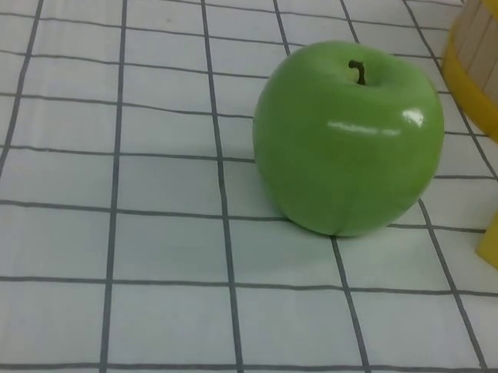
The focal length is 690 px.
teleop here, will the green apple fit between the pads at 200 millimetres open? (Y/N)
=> Y
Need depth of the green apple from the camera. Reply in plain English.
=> It's about 259 millimetres away.
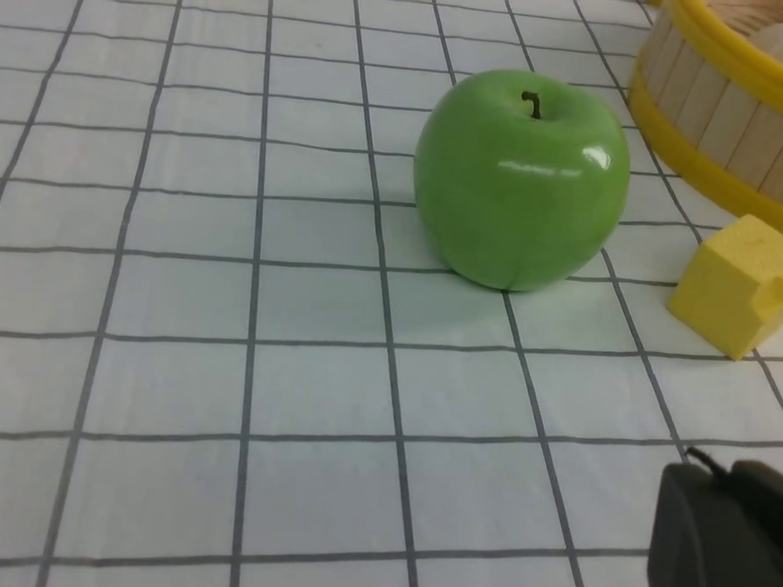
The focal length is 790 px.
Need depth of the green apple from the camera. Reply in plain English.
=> It's about 259 millimetres away.
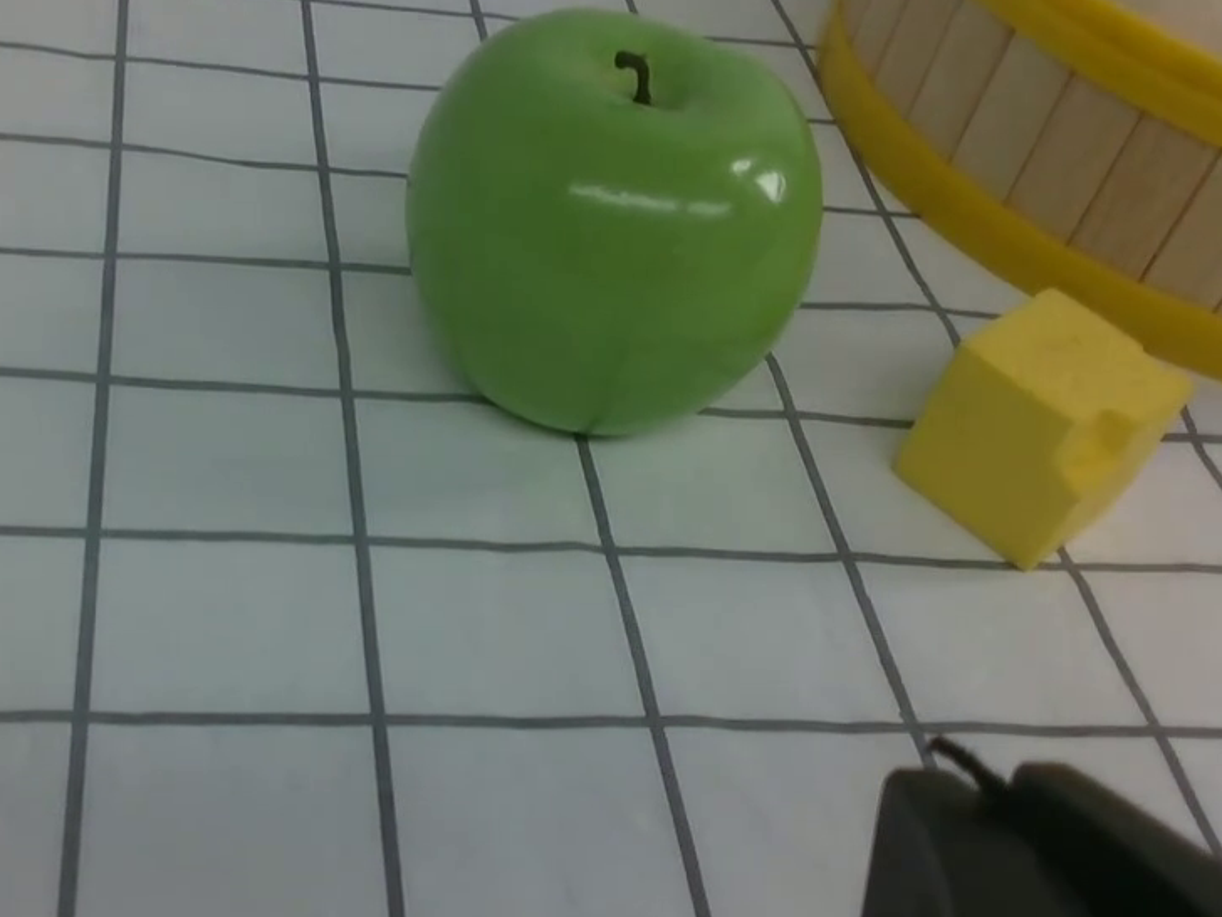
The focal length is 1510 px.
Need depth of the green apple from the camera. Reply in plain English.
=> It's about 259 millimetres away.
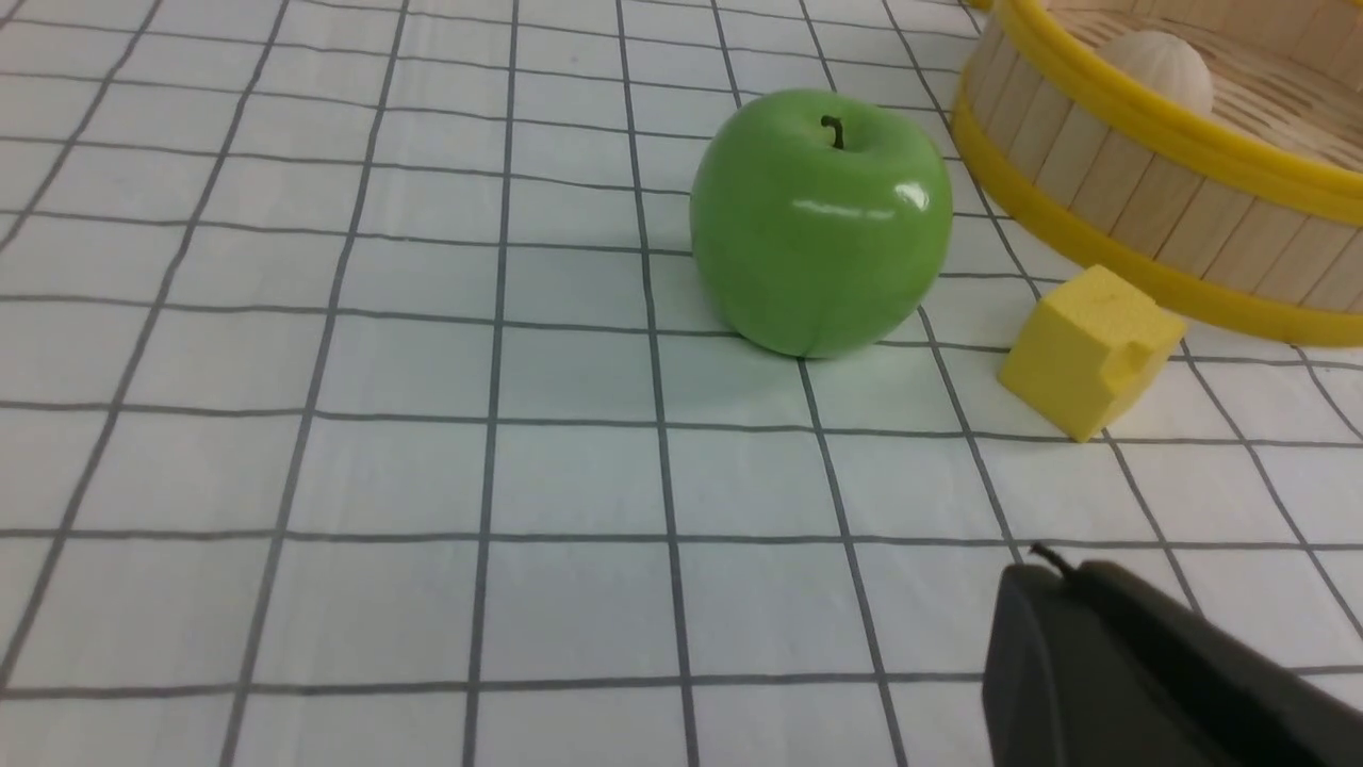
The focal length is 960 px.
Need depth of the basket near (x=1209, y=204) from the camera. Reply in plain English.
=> It's about 330 millimetres away.
